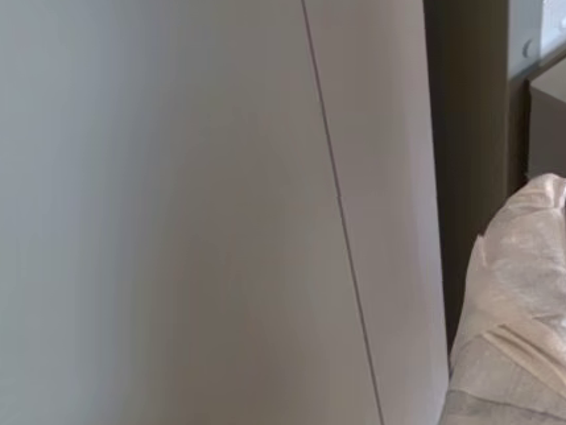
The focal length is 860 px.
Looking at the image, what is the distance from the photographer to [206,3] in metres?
0.34

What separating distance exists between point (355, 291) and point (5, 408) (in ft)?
0.65

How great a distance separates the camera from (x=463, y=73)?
18.66 inches

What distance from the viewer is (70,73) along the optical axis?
32.3cm

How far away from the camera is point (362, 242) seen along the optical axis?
0.48 meters

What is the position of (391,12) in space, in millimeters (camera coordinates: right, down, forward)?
(50, -92, 405)

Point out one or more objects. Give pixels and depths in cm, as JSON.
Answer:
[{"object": "pale cabinet panel", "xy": [41, 236], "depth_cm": 35.0}]

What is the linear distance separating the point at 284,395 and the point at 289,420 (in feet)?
0.09

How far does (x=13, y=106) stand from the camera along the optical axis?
0.32 metres

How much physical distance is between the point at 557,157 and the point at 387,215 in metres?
0.10

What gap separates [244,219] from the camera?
1.360 ft

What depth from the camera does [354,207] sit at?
465 millimetres

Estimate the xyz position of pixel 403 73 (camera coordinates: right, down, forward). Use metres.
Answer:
(0.059, -0.069, 0.431)

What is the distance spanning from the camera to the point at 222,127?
377mm
